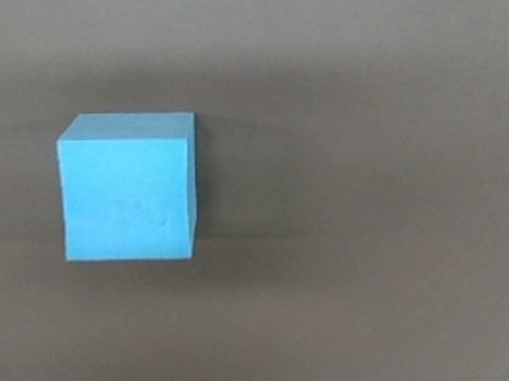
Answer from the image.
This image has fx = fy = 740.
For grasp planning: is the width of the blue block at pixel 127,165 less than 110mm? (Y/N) Y.
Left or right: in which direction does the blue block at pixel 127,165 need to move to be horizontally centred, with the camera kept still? Right.
